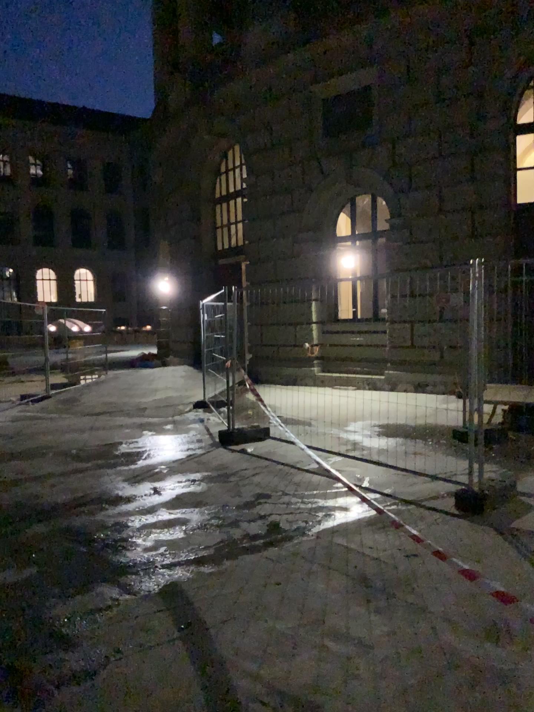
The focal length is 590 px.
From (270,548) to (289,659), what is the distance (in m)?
1.31

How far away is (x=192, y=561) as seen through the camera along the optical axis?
144 inches

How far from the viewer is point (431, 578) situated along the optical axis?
3377mm

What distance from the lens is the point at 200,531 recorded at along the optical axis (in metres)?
4.18

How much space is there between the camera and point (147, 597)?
3.16 metres

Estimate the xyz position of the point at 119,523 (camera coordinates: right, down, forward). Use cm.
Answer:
(-107, 128, 434)

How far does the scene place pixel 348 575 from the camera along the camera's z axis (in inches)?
135

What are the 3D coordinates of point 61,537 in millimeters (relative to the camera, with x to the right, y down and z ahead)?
(-1409, 1299, 4082)

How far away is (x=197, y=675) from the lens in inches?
97.2

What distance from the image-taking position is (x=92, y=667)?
2.53 meters

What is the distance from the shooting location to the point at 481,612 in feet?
9.69

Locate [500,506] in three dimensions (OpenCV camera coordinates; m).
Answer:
(1.79, 1.21, 4.52)

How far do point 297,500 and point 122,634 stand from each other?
2.27 m

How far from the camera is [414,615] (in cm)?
294
